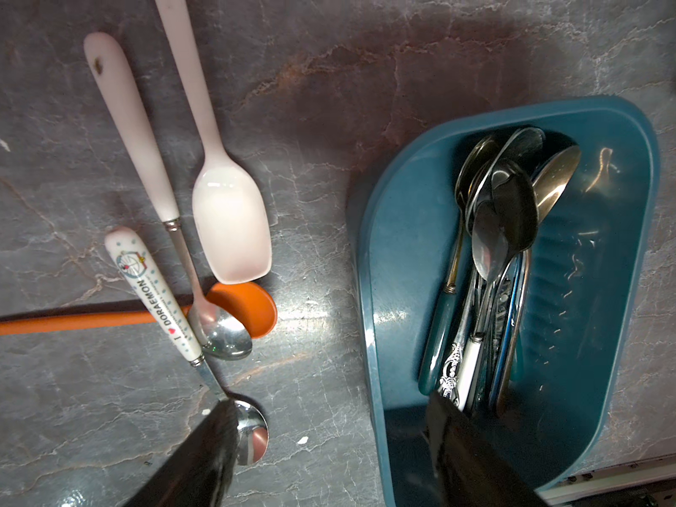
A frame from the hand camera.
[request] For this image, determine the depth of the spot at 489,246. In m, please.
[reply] 0.184 m
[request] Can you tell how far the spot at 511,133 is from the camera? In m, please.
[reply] 0.158 m
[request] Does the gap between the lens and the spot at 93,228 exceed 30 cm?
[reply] no
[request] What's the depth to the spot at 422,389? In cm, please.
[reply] 22.7 cm
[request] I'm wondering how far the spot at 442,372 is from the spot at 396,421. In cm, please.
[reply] 5.9 cm
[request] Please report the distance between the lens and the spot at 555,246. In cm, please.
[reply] 20.1 cm
